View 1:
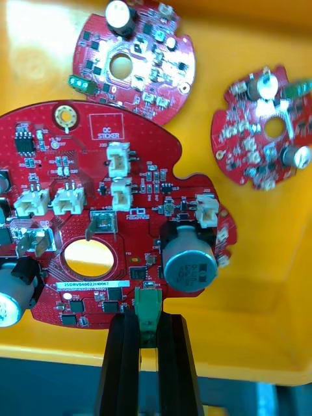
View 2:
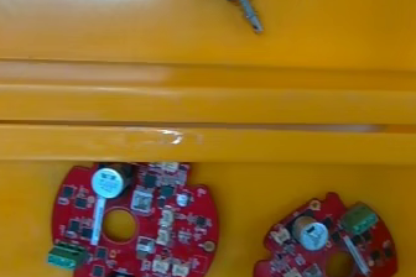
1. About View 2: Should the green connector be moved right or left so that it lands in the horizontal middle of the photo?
Right
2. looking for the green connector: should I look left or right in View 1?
Right
